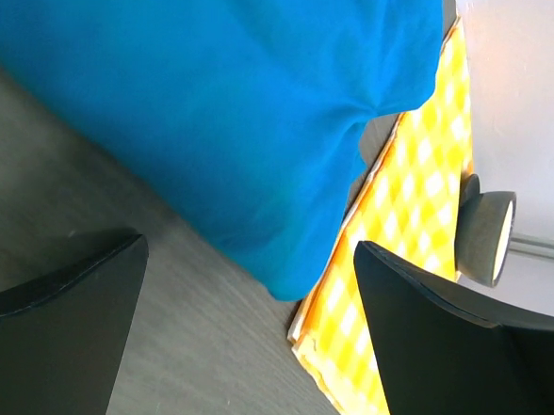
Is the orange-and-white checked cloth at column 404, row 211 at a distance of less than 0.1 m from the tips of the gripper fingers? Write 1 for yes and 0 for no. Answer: 0
